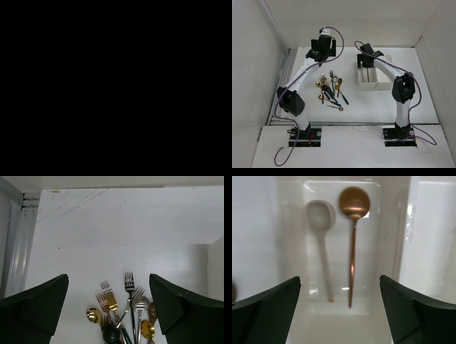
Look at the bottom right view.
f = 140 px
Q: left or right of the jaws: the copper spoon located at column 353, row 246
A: Aligning the TCP with the copper spoon located at column 353, row 246 requires a shift to the right.
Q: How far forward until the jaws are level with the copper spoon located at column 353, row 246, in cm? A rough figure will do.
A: The approach depth from the fingertips to the copper spoon located at column 353, row 246 is about 9 cm.
